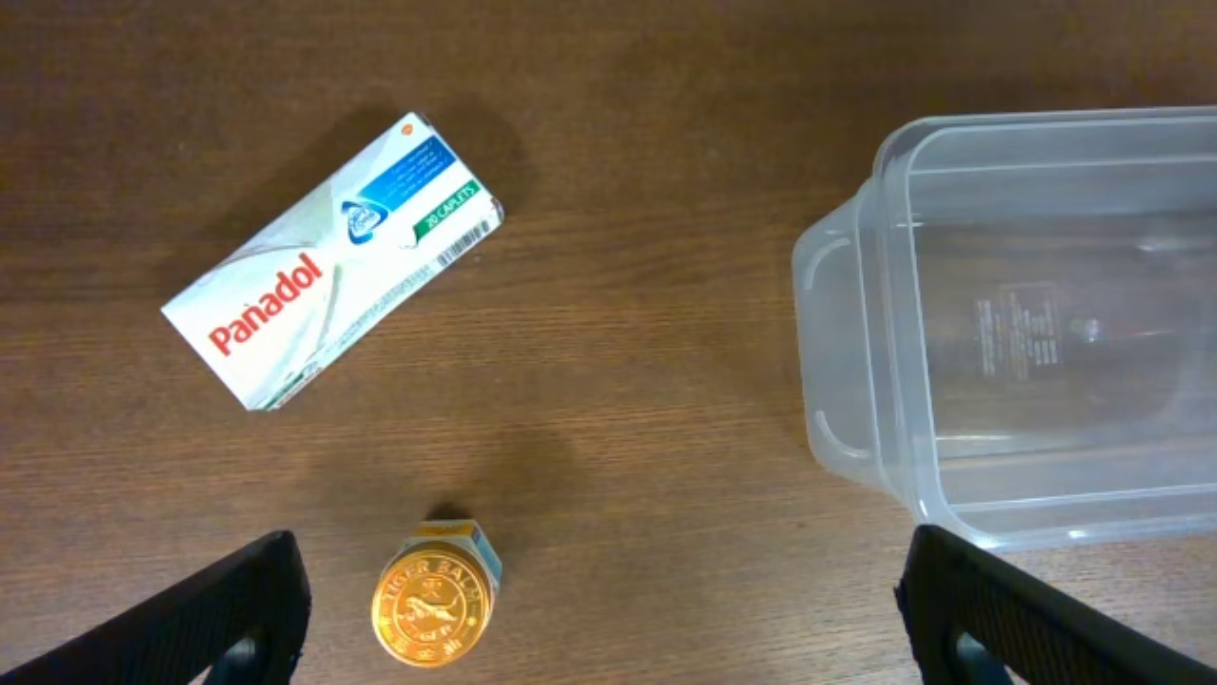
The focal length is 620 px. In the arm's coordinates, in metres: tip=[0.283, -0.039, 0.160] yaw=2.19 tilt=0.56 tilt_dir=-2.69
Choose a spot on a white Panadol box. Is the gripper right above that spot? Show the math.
White Panadol box: at (276, 311)
Where the gripper would land: (566, 461)
Error right in the picture ≈ -0.109 m
Error up in the picture ≈ 0.058 m
Picture right, in the arm's axes = (cos(yaw), sin(yaw)) = (cos(2.19), sin(2.19)) = (-0.580, 0.814)
Picture up, in the arm's axes = (-sin(yaw), cos(yaw)) = (-0.814, -0.580)
Move = error right × picture right + error up × picture up = -0.109 × (-0.580, 0.814) + 0.058 × (-0.814, -0.580) = (0.016, -0.122) m
Goal = tip + move = (0.283, -0.039) + (0.016, -0.122) = (0.299, -0.161) m
Length of the move = √(0.016² + (-0.122)²) = 0.123 m
Lined up (within 0.02 m)? 0.123 ≥ 0.02, so no
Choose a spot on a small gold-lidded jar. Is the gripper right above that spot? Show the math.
Small gold-lidded jar: at (438, 588)
Where the gripper would land: (566, 461)
Error right in the picture ≈ -0.043 m
Error up in the picture ≈ -0.037 m
Picture right, in the arm's axes = (cos(yaw), sin(yaw)) = (cos(2.19), sin(2.19)) = (-0.580, 0.814)
Picture up, in the arm's axes = (-sin(yaw), cos(yaw)) = (-0.814, -0.580)
Move = error right × picture right + error up × picture up = -0.043 × (-0.580, 0.814) + (-0.037) × (-0.814, -0.580) = (0.055, -0.014) m
Goal = tip + move = (0.283, -0.039) + (0.055, -0.014) = (0.338, -0.053) m
Length of the move = √(0.055² + (-0.014)²) = 0.057 m
Lined up (within 0.02 m)? 0.057 ≥ 0.02, so no
